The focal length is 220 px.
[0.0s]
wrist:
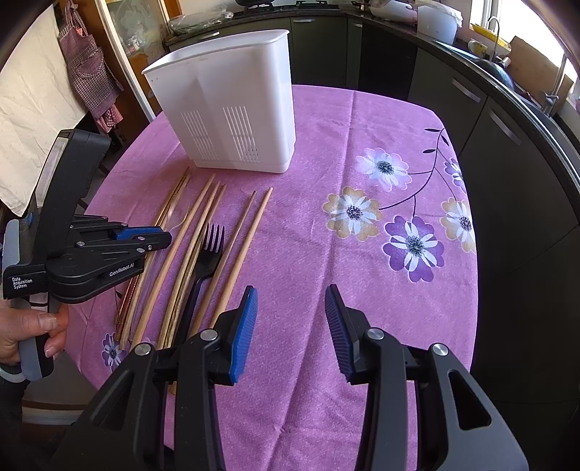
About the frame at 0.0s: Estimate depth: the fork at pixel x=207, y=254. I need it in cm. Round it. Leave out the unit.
21
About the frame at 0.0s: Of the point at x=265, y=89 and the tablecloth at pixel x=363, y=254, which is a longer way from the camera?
tablecloth at pixel x=363, y=254
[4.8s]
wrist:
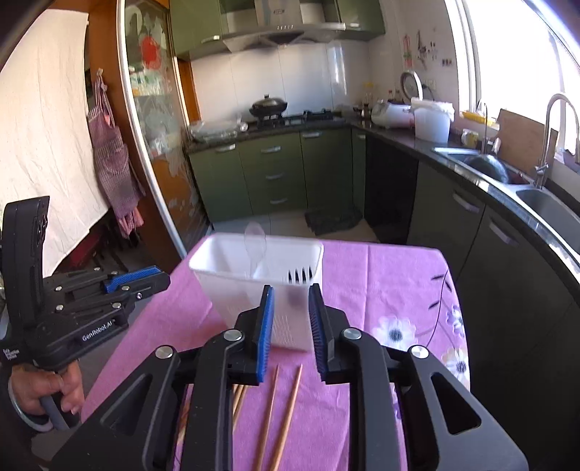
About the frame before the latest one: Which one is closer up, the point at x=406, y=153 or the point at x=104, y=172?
point at x=406, y=153
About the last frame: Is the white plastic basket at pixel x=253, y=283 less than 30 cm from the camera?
yes
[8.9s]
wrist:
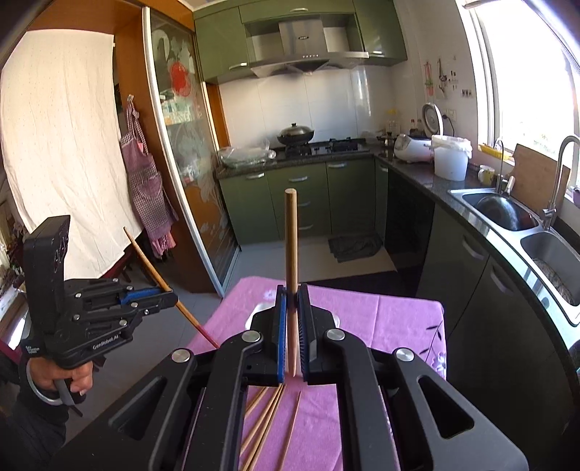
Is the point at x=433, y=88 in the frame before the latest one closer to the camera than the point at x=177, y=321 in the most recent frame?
yes
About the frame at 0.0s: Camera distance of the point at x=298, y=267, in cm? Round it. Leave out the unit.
20
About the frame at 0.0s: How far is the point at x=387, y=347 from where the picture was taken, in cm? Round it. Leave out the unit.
7
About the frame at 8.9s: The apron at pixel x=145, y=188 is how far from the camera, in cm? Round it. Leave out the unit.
111
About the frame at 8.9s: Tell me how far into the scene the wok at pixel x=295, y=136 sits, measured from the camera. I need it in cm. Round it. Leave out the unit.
168
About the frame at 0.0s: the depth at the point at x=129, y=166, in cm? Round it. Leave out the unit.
31
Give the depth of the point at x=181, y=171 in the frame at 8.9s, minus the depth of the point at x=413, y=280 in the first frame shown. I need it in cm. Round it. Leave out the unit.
105
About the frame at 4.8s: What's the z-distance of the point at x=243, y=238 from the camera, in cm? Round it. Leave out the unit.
26
